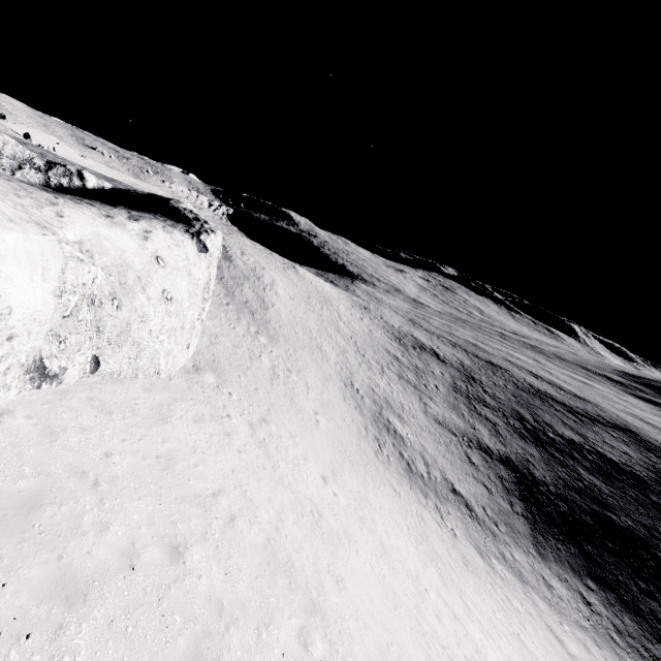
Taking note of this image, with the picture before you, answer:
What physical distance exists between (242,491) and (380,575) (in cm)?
745

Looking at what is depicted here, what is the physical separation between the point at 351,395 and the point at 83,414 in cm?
2959

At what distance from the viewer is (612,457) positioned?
180ft

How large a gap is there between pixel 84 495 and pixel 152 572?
223 cm

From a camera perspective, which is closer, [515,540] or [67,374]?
[67,374]

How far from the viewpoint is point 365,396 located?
38.9m

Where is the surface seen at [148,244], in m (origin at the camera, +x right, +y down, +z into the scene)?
(-7.81, -3.69, 14.16)

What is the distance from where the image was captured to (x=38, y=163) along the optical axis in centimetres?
1728

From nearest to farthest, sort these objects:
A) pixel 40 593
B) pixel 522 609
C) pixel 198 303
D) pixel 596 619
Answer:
pixel 40 593 → pixel 198 303 → pixel 522 609 → pixel 596 619

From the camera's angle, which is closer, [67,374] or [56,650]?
[56,650]

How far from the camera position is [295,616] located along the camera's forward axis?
839 centimetres

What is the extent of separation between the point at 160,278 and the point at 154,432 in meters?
6.69

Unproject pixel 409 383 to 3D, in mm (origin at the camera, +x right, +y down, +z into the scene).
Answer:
(12155, 8183, 50844)

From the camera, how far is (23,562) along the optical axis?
531 cm

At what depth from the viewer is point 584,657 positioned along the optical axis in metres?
22.0

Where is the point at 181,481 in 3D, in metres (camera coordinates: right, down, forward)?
(-4.47, 4.53, 9.90)

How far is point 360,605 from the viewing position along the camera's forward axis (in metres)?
10.9

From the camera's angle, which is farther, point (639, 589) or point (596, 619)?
point (639, 589)

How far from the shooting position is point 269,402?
903 inches

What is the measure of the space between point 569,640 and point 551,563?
9.70 m

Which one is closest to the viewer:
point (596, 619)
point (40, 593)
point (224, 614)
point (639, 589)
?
point (40, 593)

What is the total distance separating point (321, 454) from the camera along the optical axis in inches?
883

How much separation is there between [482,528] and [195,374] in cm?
3016
